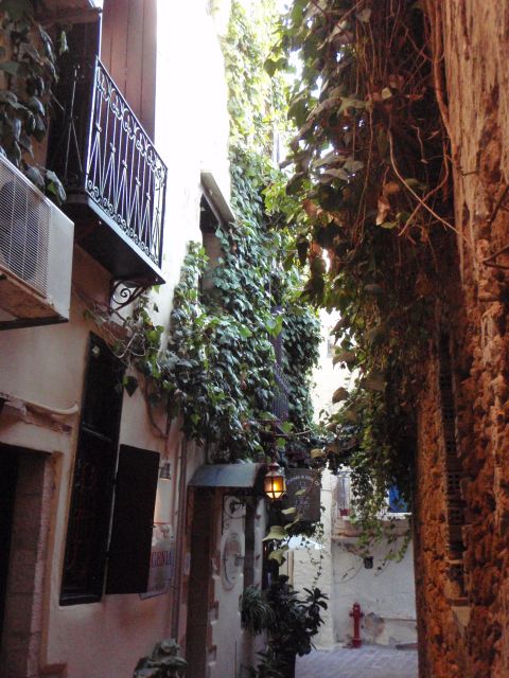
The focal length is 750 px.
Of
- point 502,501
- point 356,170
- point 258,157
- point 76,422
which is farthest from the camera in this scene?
point 258,157

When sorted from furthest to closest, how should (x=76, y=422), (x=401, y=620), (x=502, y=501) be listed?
(x=401, y=620) > (x=76, y=422) > (x=502, y=501)

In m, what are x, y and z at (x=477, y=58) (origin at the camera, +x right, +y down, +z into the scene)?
(0.91, -1.14, 3.07)

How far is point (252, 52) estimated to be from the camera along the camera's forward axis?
11.1 meters

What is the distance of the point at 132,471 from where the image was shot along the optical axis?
6074mm

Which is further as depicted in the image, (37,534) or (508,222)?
(37,534)

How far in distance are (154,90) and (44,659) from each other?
511 cm

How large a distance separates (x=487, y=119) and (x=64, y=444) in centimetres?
352

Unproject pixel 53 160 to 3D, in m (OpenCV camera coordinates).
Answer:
(-1.34, -1.19, 5.02)

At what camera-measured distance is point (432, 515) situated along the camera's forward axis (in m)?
4.88

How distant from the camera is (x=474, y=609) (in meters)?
3.32

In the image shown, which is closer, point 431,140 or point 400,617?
point 431,140

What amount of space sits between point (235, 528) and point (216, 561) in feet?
4.06

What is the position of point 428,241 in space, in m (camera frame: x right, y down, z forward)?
(0.91, -0.51, 3.92)

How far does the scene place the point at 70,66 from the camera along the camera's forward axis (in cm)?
521

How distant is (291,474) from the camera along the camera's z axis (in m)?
11.6

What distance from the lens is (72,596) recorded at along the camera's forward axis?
17.4ft

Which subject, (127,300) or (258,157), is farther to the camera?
(258,157)

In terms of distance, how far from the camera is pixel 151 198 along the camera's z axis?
6391mm

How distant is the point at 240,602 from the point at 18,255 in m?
7.59

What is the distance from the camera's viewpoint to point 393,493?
14781mm

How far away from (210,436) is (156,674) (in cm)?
290

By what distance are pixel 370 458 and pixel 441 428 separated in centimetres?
308
